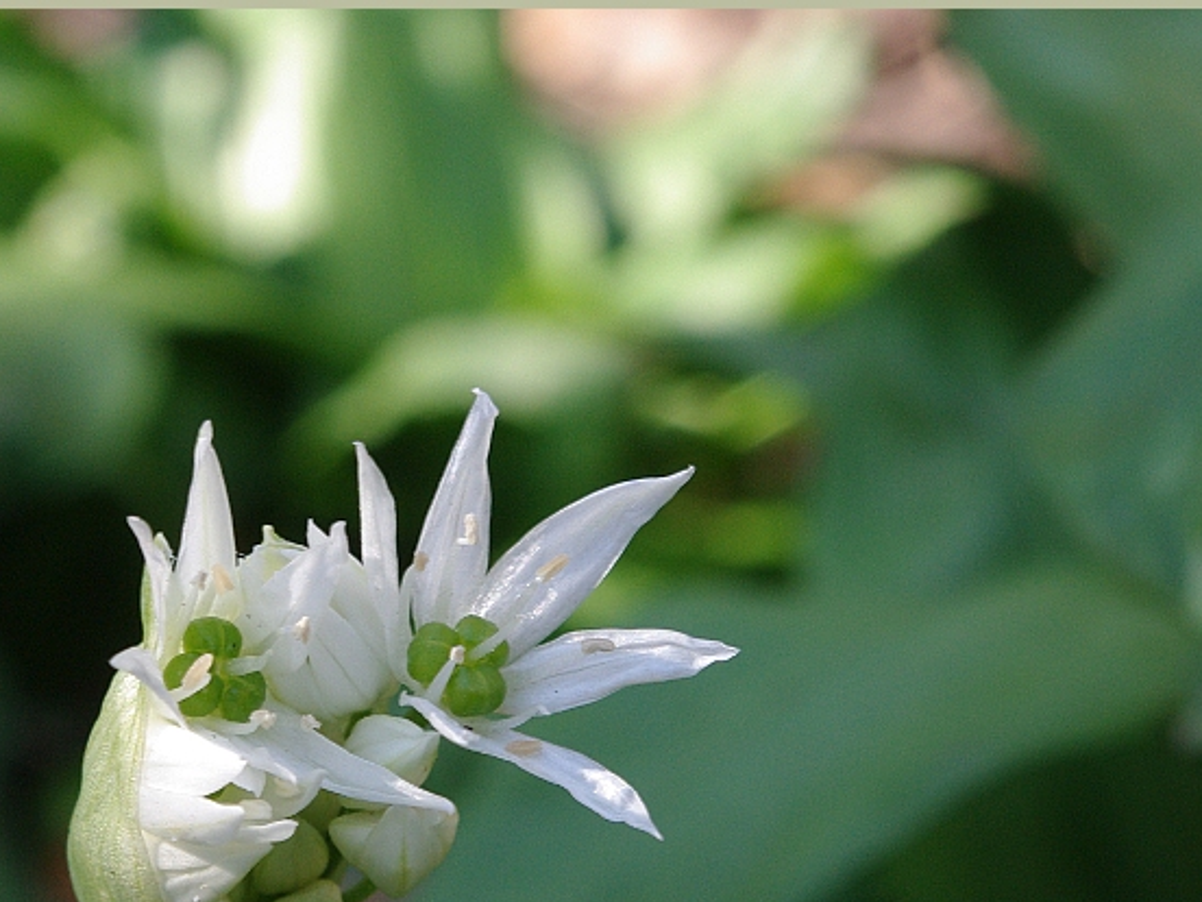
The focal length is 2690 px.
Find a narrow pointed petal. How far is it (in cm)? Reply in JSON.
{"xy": [549, 765], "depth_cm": 12.0}
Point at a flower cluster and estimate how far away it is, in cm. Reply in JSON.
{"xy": [325, 720], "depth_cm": 12.5}
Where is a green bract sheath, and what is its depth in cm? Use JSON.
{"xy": [136, 894], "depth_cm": 12.3}
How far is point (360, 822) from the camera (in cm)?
12.4
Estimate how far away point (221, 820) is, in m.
0.12
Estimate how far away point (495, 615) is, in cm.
13.0
